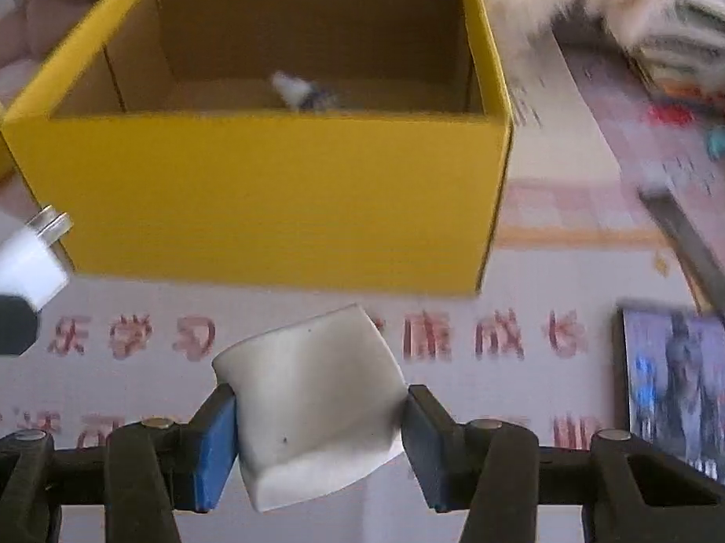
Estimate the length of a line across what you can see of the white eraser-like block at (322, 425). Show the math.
Actual span ≈ 4.5 cm
Edge pixels: (291, 325), (343, 489)
Span in pixels = sqrt((343 - 291)^2 + (489 - 325)^2) = 172 px
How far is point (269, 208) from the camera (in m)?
0.278
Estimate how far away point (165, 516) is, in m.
0.067
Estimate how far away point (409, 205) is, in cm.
26.7
